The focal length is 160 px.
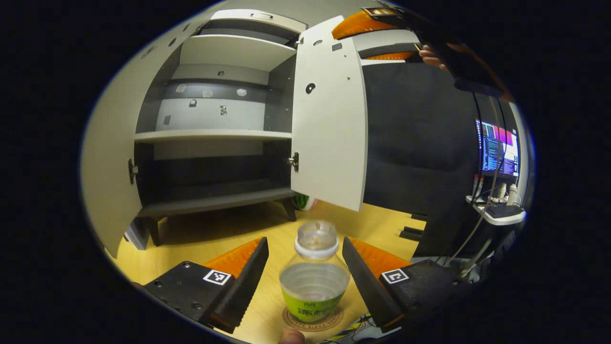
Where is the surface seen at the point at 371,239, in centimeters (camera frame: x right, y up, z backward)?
(19.7, -21.7, -38.0)

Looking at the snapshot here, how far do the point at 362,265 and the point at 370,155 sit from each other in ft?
3.44

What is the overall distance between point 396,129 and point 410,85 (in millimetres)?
493

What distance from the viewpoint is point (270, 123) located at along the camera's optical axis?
605 mm

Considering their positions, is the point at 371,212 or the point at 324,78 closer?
the point at 324,78

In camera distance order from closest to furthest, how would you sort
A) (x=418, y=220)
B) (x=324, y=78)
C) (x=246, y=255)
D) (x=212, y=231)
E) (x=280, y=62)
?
(x=246, y=255) → (x=324, y=78) → (x=212, y=231) → (x=418, y=220) → (x=280, y=62)

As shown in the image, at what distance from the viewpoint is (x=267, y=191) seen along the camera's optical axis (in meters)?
0.46

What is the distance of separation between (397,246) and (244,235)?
450 millimetres

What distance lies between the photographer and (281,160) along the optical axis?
0.52 meters

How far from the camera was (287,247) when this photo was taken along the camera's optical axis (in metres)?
0.36

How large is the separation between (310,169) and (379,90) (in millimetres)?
916

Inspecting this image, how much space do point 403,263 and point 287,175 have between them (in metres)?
0.46

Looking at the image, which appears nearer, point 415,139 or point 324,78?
point 324,78

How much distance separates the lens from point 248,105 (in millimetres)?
593

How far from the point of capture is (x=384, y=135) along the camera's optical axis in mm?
897

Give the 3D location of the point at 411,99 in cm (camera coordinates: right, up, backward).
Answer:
(82.0, 65.4, -81.6)

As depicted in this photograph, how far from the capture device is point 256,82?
586 millimetres

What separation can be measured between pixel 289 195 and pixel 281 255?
0.20 m

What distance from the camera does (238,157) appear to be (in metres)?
0.60

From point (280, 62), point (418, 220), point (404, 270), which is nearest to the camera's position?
point (404, 270)

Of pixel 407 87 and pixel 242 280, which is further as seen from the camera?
pixel 407 87

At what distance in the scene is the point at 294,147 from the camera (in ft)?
1.44

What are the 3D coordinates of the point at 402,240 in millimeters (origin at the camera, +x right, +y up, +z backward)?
(298, -226, -353)
